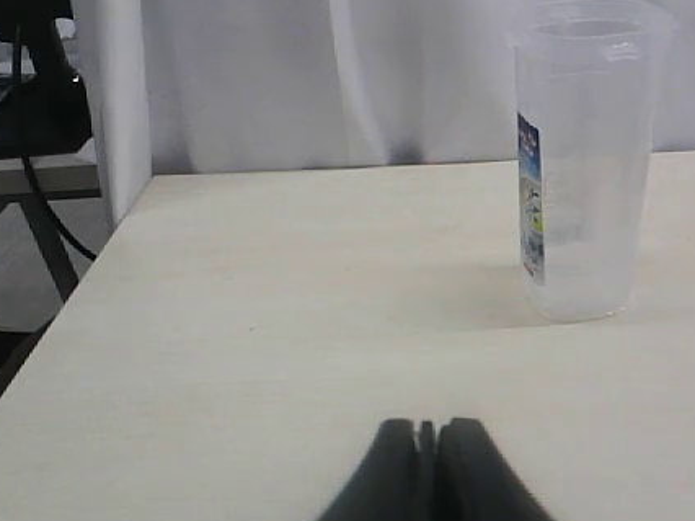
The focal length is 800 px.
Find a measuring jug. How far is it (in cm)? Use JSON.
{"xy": [584, 157], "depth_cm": 41.8}
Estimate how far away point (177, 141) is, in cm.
67.1
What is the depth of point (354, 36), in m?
0.618
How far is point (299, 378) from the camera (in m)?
0.444
